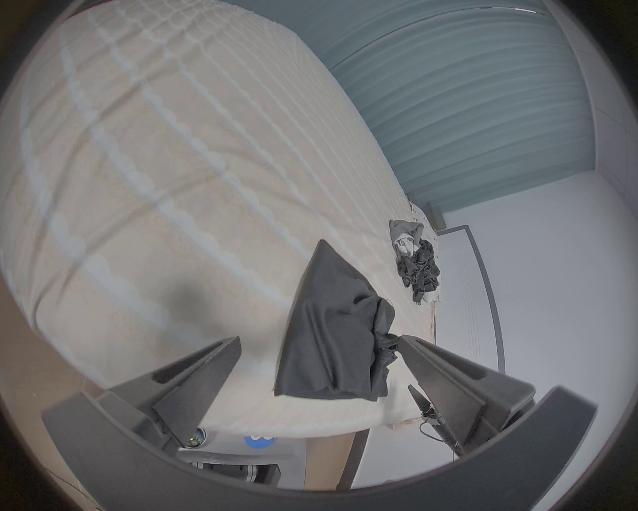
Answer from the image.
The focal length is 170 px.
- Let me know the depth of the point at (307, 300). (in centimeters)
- ~20.1 cm
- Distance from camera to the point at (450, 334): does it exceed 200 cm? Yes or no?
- No
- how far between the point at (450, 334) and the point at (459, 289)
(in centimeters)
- ~33.6 cm
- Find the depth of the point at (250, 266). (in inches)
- ~6.8 in
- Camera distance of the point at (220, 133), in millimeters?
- ~169 mm
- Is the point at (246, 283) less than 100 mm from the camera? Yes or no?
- No
